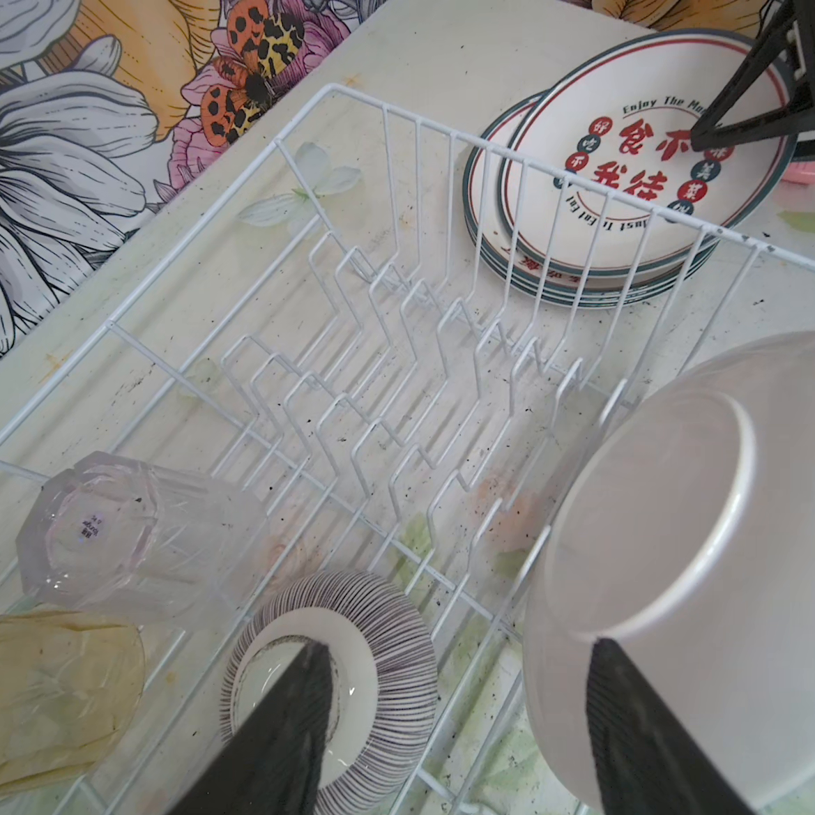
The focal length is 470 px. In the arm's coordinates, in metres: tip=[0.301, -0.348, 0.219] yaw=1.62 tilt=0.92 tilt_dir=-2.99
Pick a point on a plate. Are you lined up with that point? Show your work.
Plate: pixel (610, 123)
Where the gripper would land if lowered vertically: (504, 655)
Offset right in the image: about 0.107 m
Offset up in the image: about 0.357 m
Image right, in the arm's axes = (cos(yaw), sin(yaw)) = (cos(1.62), sin(1.62)) = (-0.049, 0.999)
Image up, in the arm's axes = (-sin(yaw), cos(yaw)) = (-0.999, -0.049)
Move = offset right * image right + offset up * image up = 0.107 * (-0.049, 0.999) + 0.357 * (-0.999, -0.049) = (-0.362, 0.089) m
Target = tip + move = (0.301, -0.348) + (-0.362, 0.089) = (-0.061, -0.259) m
Length of the move = sqrt((-0.362)^2 + 0.089^2) = 0.373 m
Lined up (within 0.02 m)? 0.373 >= 0.02, so no
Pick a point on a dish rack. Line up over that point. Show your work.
Dish rack: pixel (321, 361)
Where the gripper would land if lowered vertically: (504, 655)
Offset right in the image: about -0.132 m
Offset up in the image: about 0.194 m
Image right, in the arm's axes = (cos(yaw), sin(yaw)) = (cos(1.62), sin(1.62)) = (-0.049, 0.999)
Image up, in the arm's axes = (-sin(yaw), cos(yaw)) = (-0.999, -0.049)
Move = offset right * image right + offset up * image up = -0.132 * (-0.049, 0.999) + 0.194 * (-0.999, -0.049) = (-0.187, -0.141) m
Target = tip + move = (0.301, -0.348) + (-0.187, -0.141) = (0.114, -0.489) m
Length of the move = sqrt((-0.187)^2 + (-0.141)^2) = 0.234 m
Lined up before moving (within 0.02 m)? 0.234 >= 0.02, so no
